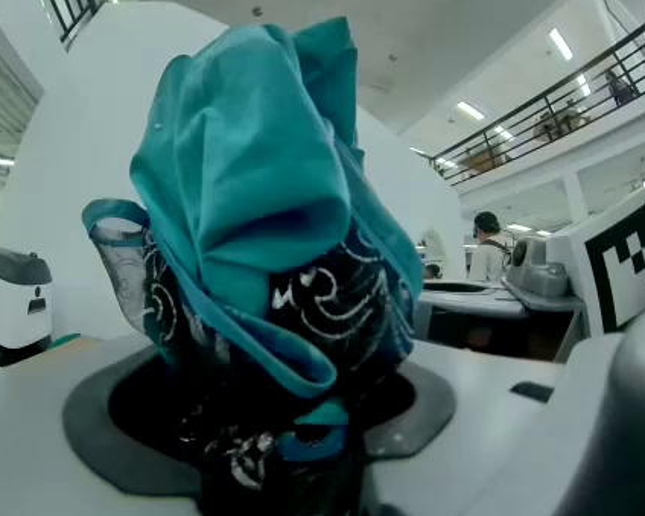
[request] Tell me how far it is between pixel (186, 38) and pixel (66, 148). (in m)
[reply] 1.50 m
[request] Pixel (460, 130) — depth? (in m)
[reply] 4.83 m
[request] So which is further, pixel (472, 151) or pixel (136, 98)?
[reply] pixel (472, 151)
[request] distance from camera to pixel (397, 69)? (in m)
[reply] 3.85 m
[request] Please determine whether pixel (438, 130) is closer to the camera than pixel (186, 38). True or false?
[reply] false
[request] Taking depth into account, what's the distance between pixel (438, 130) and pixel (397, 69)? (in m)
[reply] 1.71 m
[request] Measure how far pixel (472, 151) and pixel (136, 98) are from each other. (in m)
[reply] 5.52 m
